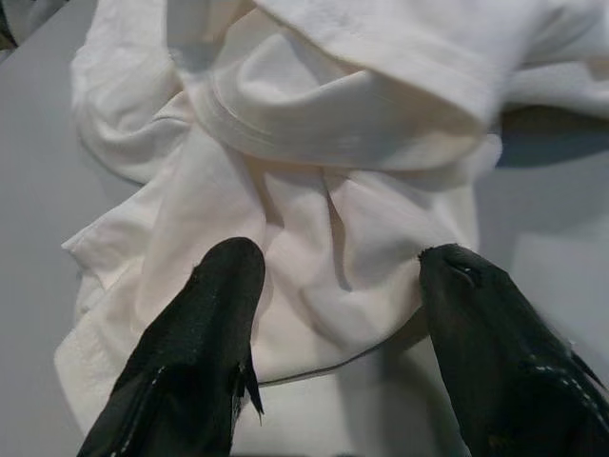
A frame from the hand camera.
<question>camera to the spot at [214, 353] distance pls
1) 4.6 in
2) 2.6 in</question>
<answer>2)</answer>
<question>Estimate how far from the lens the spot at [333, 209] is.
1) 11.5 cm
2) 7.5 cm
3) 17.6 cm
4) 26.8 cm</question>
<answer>1)</answer>
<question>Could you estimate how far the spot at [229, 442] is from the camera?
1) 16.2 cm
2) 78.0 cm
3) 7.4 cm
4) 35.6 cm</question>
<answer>3)</answer>
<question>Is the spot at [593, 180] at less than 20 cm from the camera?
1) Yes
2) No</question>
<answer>1)</answer>
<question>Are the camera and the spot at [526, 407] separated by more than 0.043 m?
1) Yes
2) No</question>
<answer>1)</answer>
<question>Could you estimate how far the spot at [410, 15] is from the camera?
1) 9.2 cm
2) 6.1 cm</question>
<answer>1)</answer>
